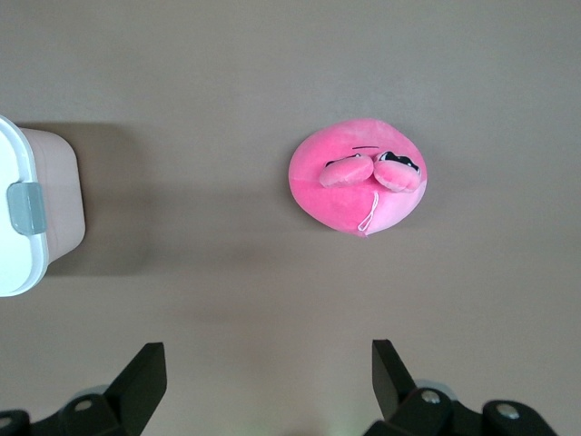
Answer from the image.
Name the horizontal side of the toy, as seen in the picture, where the gripper is. -> left
When the lid is moved to the toy, does it go right or left in the photo? -> right
Determine whether a 20 in forward translation of the gripper moves the fingertips beyond the point level with the lid. -> yes
